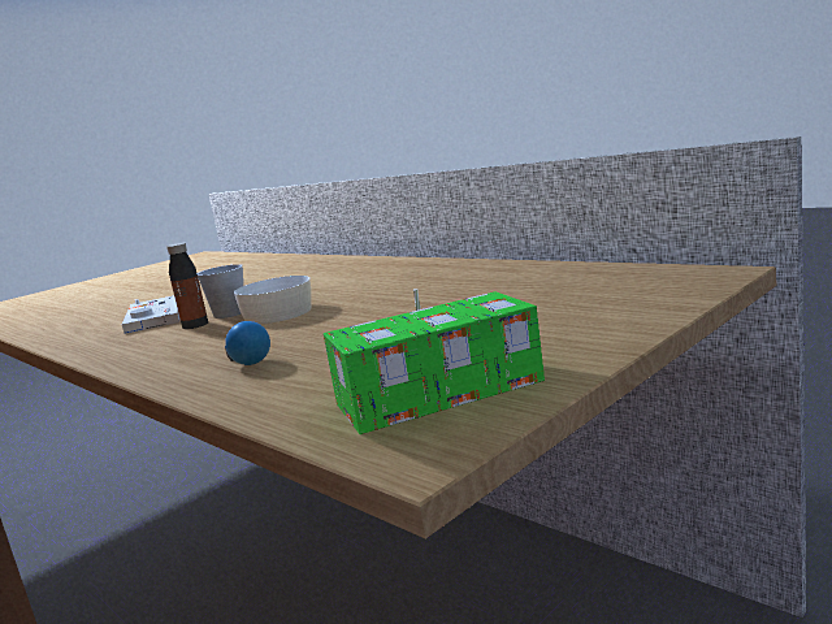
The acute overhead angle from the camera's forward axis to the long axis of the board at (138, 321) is 16 degrees.
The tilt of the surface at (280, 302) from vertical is 6 degrees.
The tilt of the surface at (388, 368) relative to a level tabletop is 90 degrees.
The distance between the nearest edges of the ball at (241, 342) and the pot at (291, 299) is 175 millimeters.
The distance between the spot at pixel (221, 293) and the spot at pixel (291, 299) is 150 millimeters.
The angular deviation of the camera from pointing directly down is 76 degrees.
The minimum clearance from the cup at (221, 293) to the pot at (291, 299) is 16 millimeters.
